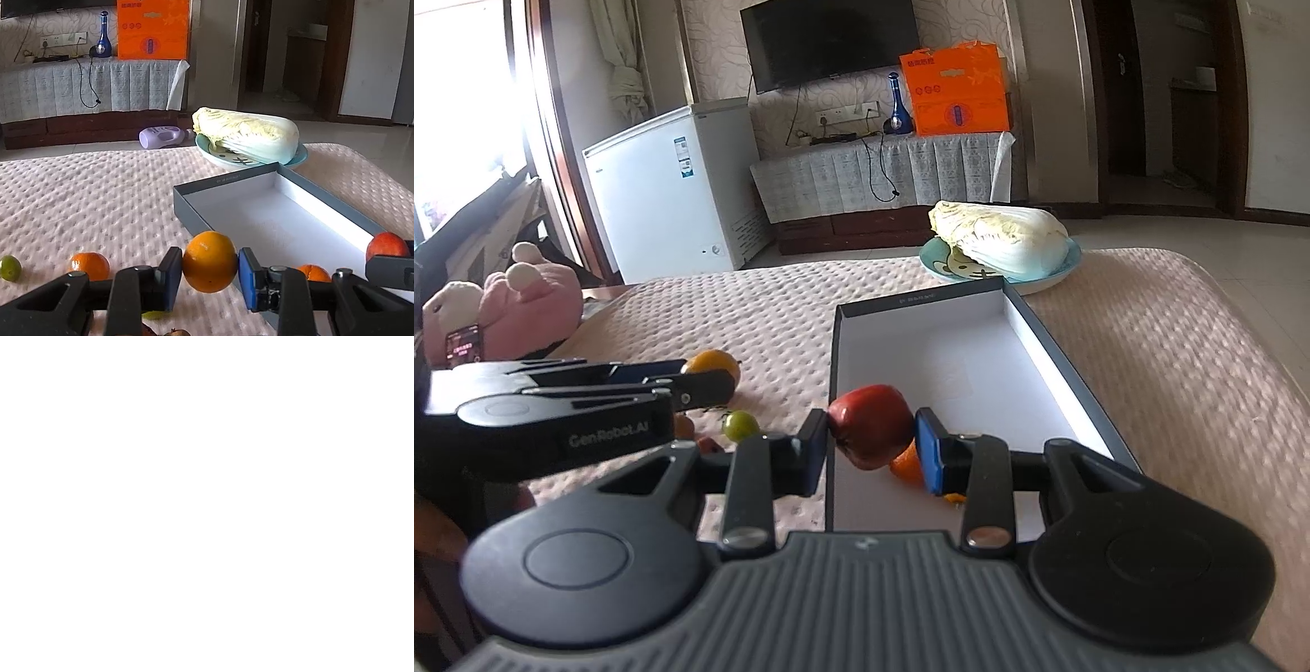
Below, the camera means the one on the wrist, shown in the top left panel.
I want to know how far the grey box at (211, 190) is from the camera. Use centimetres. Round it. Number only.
39
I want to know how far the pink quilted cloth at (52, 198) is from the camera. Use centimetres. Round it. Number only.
39
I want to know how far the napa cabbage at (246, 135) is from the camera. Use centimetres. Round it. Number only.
51
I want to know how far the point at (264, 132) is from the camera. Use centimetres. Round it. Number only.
49
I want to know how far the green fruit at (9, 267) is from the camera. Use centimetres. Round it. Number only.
24
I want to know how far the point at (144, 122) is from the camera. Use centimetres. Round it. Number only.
180
